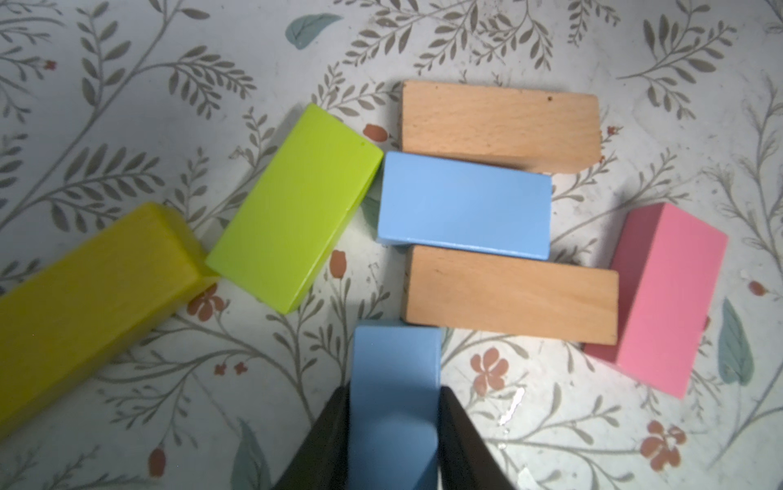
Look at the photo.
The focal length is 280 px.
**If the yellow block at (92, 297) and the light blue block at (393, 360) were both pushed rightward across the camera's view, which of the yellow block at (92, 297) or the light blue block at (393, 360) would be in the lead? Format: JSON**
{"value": "the light blue block"}

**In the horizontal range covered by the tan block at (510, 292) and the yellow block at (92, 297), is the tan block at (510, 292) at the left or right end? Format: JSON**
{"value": "right"}

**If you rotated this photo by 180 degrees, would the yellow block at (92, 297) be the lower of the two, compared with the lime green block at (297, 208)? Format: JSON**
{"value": "no"}

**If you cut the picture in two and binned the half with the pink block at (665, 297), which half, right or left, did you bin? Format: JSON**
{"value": "right"}

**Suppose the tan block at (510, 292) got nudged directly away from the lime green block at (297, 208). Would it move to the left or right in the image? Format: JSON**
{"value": "right"}

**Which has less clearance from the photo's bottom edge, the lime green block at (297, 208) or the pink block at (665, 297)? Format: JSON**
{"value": "the pink block"}

